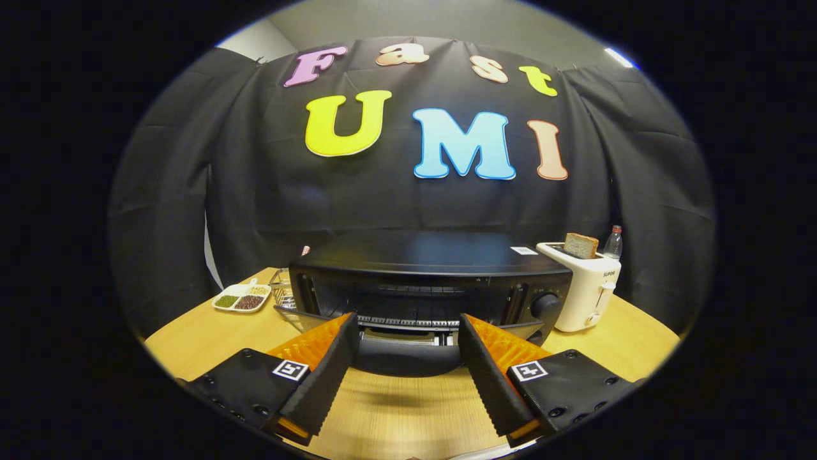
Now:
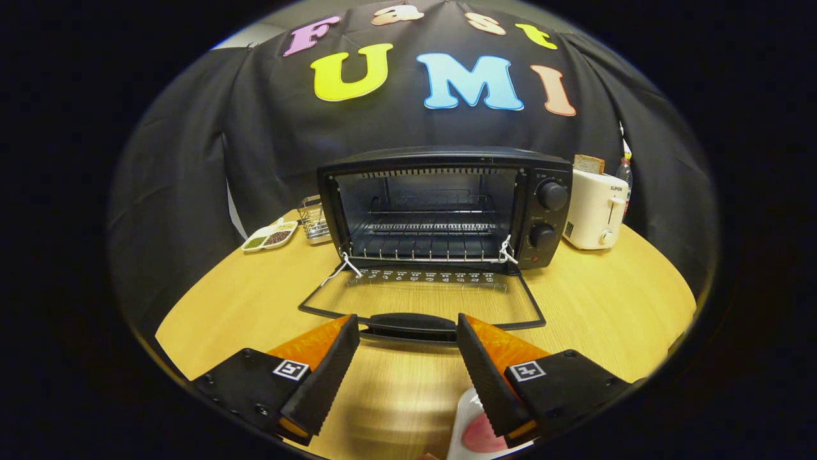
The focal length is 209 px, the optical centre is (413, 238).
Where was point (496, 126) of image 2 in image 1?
[485, 199]
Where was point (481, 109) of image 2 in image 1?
[471, 179]
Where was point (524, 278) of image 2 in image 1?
hidden
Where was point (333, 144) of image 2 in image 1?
[316, 205]
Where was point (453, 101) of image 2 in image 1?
[443, 169]
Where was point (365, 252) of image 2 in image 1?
hidden
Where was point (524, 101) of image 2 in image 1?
[517, 168]
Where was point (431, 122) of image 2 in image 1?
[419, 194]
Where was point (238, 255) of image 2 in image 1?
[209, 309]
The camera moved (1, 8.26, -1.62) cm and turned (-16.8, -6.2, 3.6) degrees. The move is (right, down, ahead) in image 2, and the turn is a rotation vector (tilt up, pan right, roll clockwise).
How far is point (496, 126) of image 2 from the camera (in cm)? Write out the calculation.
In image 1: (485, 199)
Lens distortion: too large to triangulate
Estimated depth ~ 56.8 cm
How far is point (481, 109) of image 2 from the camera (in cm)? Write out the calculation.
In image 1: (471, 179)
Lens distortion: too large to triangulate
Estimated depth ~ 54.1 cm
